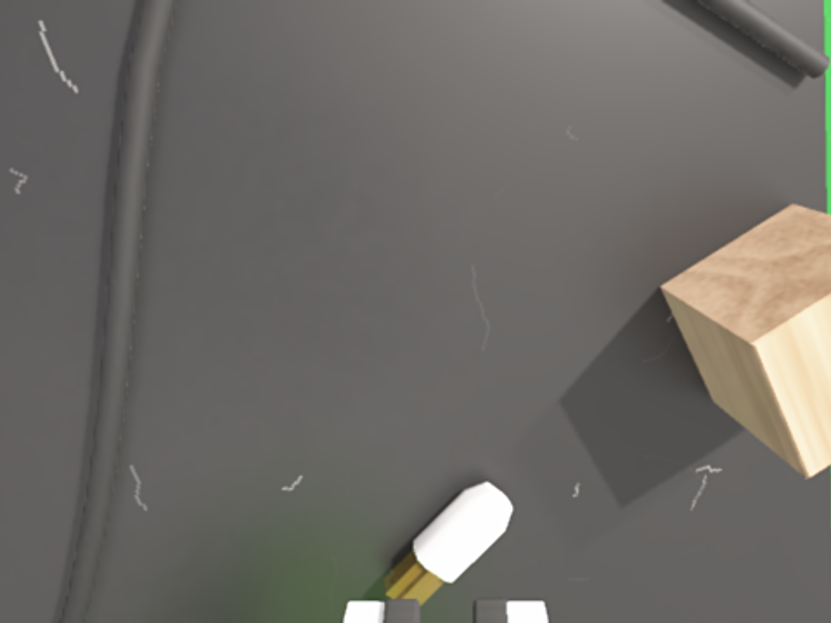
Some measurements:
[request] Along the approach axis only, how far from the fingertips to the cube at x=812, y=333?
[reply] 2.7 inches
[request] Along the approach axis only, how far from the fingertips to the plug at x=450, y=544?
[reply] 2.7 inches
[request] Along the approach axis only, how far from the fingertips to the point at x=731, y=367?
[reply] 3.2 inches
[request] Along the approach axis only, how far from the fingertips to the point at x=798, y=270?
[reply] 3.4 inches
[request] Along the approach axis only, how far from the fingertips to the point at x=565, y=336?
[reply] 3.9 inches
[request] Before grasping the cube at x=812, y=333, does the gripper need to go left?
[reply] Nope
